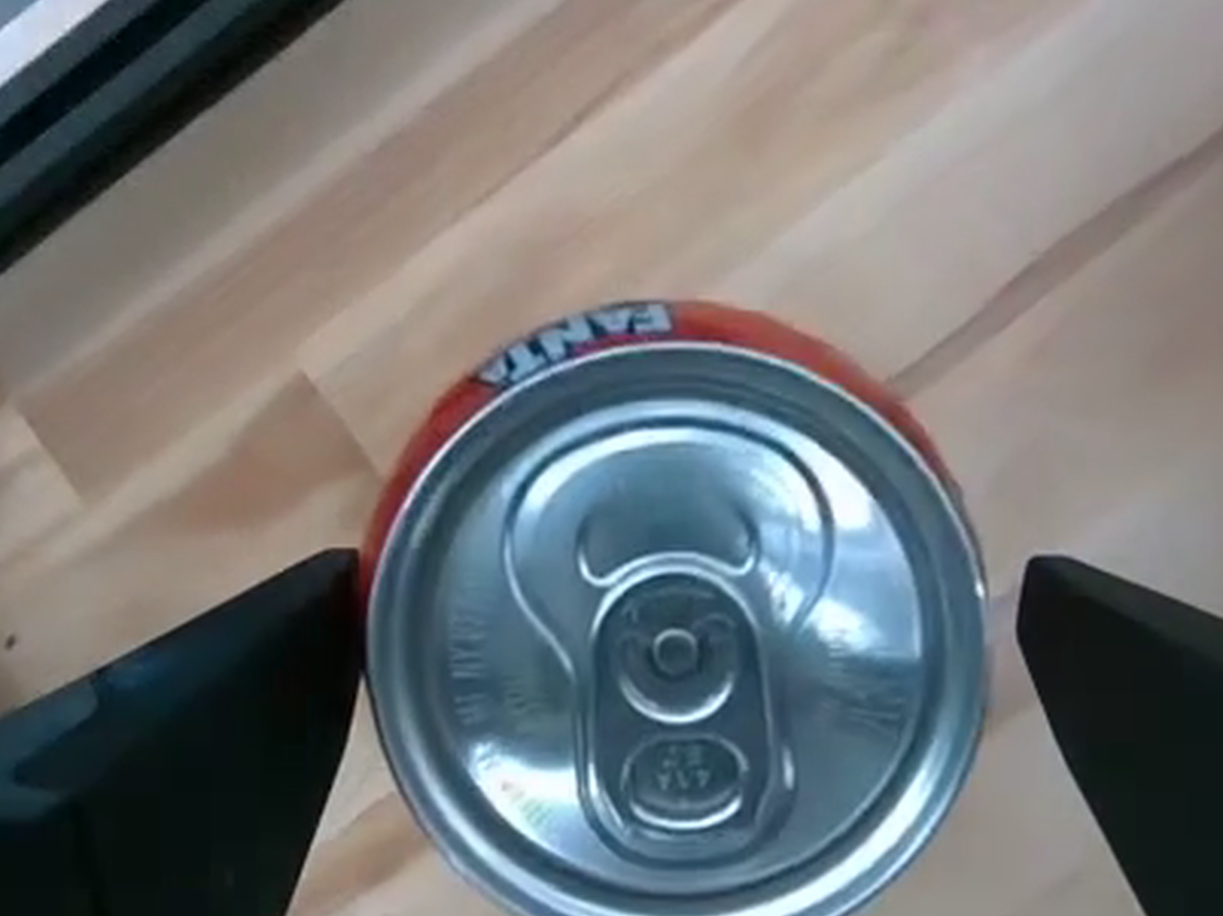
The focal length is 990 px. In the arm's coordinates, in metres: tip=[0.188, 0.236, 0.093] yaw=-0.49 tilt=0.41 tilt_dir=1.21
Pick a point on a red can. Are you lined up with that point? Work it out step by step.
Red can: at (673, 664)
Spot straight below the gripper: (699, 595)
Error right in the picture ≈ -0.003 m
Error up in the picture ≈ -0.003 m
Picture right, in the arm's axes = (cos(yaw), sin(yaw)) = (cos(-0.49), sin(-0.49)) = (0.882, -0.471)
Picture up, in the arm's axes = (-sin(yaw), cos(yaw)) = (0.471, 0.882)
Move = error right × picture right + error up × picture up = -0.003 × (0.882, -0.471) + (-0.003) × (0.471, 0.882) = (-0.004, -0.001) m
New position = tip + move = (0.188, 0.236) + (-0.004, -0.001) = (0.184, 0.235) m
Length of the move = √((-0.004)² + (-0.001)²) = 0.004 m
Lined up (within 0.02 m)? 0.004 < 0.02, so yes
